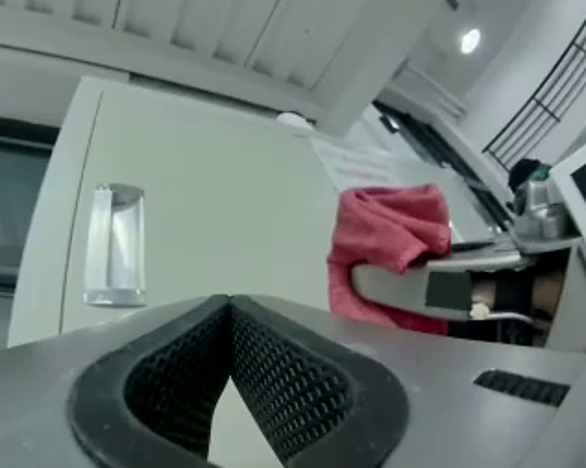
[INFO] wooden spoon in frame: nope
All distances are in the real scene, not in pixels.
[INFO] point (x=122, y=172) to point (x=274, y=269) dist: 16 centimeters
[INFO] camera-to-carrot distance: not in frame
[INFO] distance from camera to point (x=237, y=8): 102 centimeters
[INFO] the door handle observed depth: 18 centimeters
